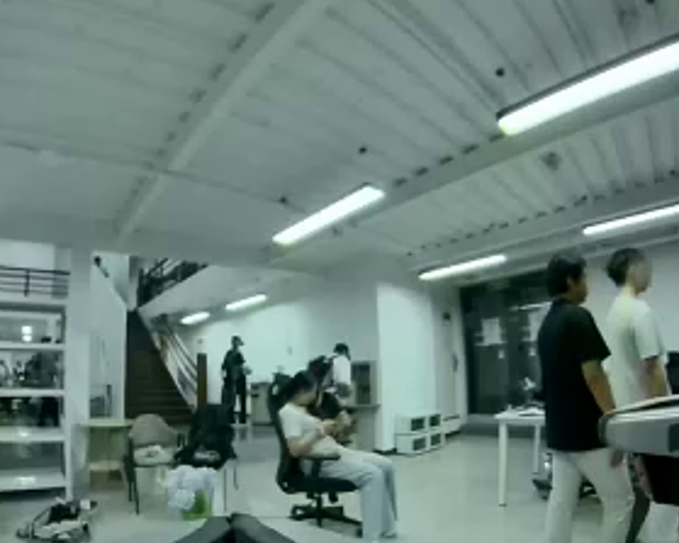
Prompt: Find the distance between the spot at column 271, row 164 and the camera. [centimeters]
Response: 306.9 cm.

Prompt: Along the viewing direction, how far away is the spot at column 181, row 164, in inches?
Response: About 97.5 in from the camera.

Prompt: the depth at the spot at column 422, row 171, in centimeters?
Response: It's roughly 350.3 cm from the lens.

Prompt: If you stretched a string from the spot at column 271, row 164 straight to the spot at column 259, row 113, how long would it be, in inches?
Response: My estimate is 26.1 in.

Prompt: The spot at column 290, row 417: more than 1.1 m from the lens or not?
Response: yes

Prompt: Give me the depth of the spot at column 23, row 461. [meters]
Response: About 2.448 m.

